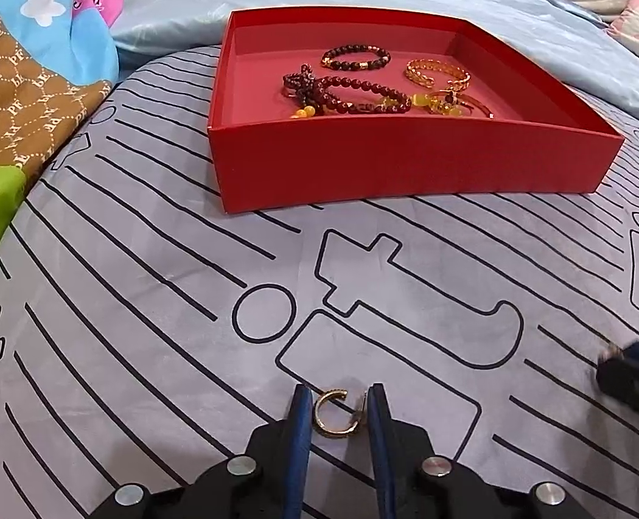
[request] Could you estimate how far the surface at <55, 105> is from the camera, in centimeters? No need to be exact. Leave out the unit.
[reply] 24
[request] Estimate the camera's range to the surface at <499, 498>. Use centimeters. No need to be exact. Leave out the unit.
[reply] 6
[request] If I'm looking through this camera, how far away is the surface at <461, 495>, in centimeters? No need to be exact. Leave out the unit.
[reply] 6
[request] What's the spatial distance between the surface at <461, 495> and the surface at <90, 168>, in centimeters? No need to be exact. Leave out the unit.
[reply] 25
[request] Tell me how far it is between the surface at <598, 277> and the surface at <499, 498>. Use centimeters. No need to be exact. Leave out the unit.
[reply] 16
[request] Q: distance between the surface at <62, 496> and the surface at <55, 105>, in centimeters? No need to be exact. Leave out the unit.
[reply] 30
